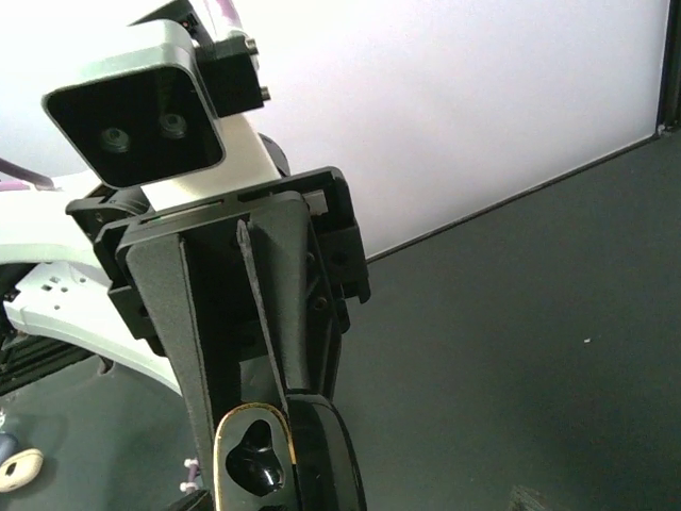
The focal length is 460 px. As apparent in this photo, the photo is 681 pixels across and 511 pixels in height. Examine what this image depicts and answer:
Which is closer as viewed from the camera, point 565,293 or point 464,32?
point 565,293

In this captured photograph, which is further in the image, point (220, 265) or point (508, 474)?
point (508, 474)

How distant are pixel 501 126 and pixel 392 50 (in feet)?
0.737

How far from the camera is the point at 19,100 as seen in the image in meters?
0.551

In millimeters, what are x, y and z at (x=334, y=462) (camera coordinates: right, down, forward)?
(-2, 57, 125)

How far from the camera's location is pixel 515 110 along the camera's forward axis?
28.11 inches

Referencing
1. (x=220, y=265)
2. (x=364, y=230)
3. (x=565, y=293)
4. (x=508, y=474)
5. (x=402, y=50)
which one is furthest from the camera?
(x=364, y=230)

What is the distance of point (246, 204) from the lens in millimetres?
168

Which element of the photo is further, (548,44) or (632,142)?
(632,142)

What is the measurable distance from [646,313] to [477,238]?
24.2cm

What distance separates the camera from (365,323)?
0.617 m

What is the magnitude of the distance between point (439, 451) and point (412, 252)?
0.315 metres

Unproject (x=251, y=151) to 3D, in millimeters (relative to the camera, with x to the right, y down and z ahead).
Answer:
(-34, -40, 178)

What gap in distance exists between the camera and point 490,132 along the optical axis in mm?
725

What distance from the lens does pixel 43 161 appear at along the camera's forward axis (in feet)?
1.948

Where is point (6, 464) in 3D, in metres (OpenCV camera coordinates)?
(-0.425, 0.267, 0.588)

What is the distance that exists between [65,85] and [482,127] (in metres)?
0.680

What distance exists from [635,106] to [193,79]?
856 mm

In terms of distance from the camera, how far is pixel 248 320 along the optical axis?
0.586 feet

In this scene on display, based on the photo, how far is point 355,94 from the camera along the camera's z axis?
64.1cm

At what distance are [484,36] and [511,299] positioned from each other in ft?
1.212

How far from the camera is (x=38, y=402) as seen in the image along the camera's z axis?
0.696 meters

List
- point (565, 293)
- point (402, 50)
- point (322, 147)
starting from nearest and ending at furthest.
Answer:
point (565, 293)
point (402, 50)
point (322, 147)
